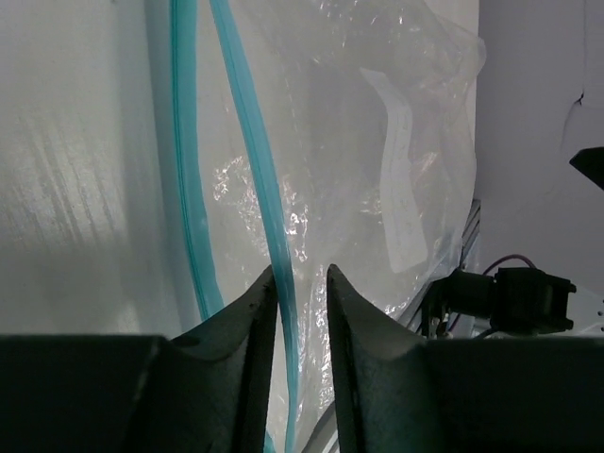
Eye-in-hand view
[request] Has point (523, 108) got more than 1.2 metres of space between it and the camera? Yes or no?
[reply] No.
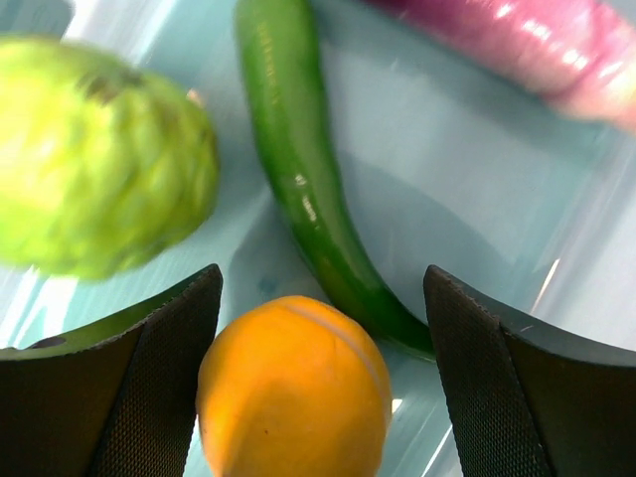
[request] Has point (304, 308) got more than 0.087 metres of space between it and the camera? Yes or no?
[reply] Yes.
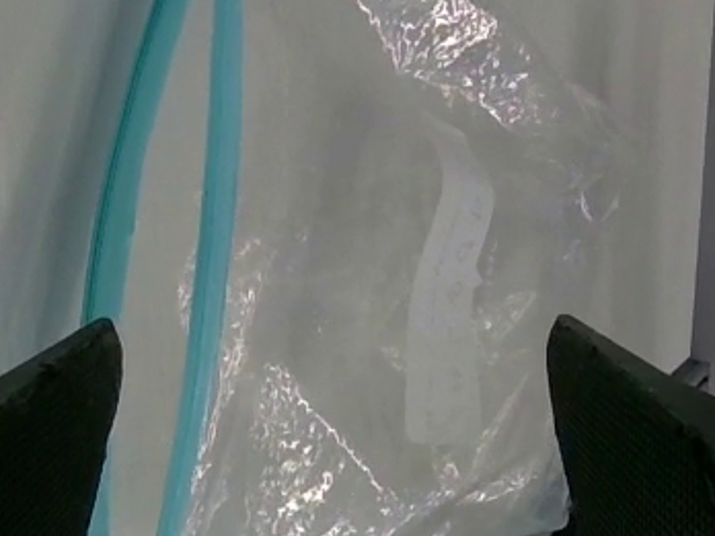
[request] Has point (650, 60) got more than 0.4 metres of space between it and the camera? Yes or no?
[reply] Yes.
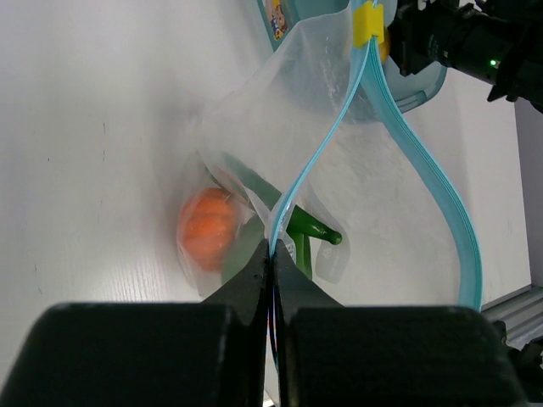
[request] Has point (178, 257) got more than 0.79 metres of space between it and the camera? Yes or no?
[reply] No.
